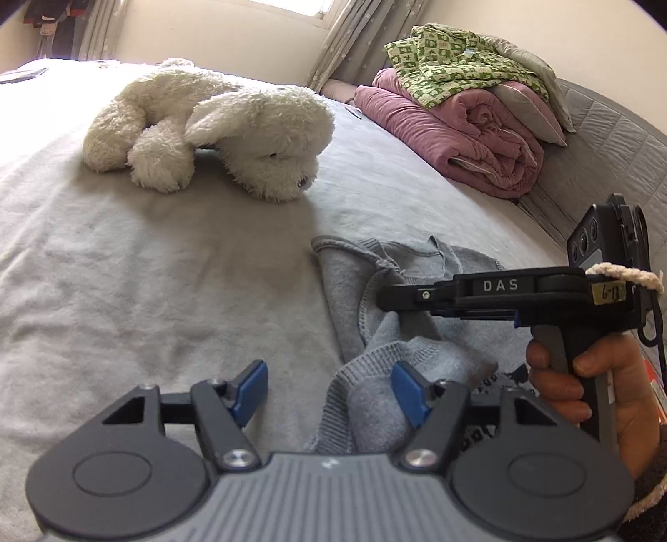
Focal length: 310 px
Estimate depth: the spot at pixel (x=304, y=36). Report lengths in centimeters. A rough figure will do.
157
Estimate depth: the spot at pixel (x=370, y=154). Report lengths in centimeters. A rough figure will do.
61
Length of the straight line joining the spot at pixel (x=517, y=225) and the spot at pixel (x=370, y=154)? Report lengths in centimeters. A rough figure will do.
44
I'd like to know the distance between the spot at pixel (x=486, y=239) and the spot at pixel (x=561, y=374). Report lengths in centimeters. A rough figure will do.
39
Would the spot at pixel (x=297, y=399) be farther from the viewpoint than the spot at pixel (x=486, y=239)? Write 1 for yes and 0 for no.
0
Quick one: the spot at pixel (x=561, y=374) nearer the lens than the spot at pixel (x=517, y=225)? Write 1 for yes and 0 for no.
1
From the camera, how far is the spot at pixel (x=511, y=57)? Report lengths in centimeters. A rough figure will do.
69
